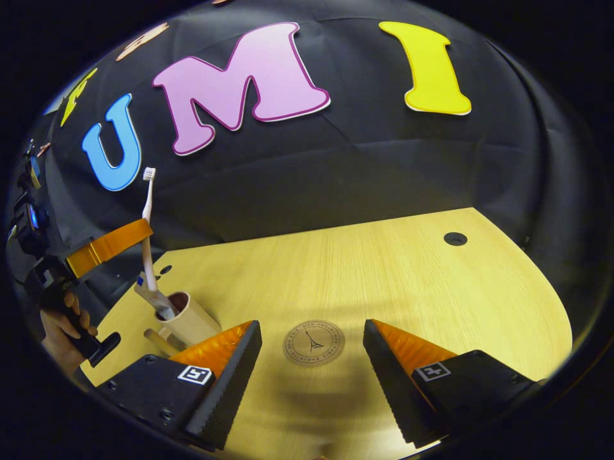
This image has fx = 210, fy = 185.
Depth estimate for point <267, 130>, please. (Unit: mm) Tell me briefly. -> About 369 mm from the camera.
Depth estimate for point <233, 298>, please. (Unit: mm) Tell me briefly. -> About 394 mm from the camera.
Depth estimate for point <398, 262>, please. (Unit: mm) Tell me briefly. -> About 365 mm from the camera.
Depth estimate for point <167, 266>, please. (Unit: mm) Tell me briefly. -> About 597 mm from the camera.
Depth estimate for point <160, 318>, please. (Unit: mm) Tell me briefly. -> About 242 mm from the camera.
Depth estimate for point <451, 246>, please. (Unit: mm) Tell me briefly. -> About 352 mm from the camera.
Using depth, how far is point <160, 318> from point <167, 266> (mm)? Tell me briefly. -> Around 437 mm.
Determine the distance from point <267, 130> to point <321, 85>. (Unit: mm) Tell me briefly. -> Approximately 152 mm.
